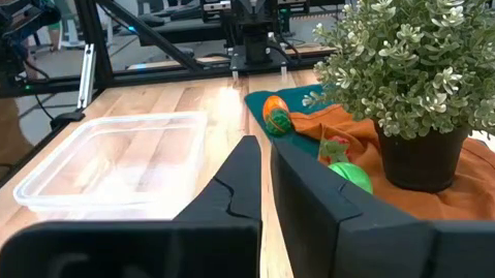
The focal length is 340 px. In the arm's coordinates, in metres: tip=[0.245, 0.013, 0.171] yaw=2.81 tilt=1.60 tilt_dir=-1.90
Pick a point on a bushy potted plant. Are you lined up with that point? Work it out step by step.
Bushy potted plant: pixel (429, 70)
Going straight down, the gripper lands: below the image
Offset right in the image ~ 0.147 m
Offset up in the image ~ 0.156 m
Image right, in the arm's axes = (cos(yaw), sin(yaw)) = (cos(2.81), sin(2.81)) = (-0.946, 0.326)
Image up, in the arm's axes = (-sin(yaw), cos(yaw)) = (-0.326, -0.946)
Move = offset right * image right + offset up * image up = 0.147 * (-0.946, 0.326) + 0.156 * (-0.326, -0.946) = (-0.190, -0.100) m
Goal = tip + move = (0.245, 0.013) + (-0.190, -0.100) = (0.055, -0.087) m
Length of the move = sqrt((-0.190)**2 + (-0.100)**2) = 0.215 m
Lined up (within 0.02 m)? 0.215 >= 0.02, so no
